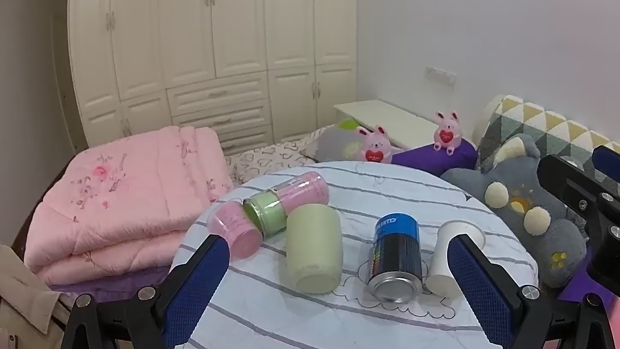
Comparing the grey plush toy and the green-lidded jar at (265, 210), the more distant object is the grey plush toy.
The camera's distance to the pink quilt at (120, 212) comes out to 61.8 cm.
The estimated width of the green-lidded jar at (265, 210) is 5.1 cm.
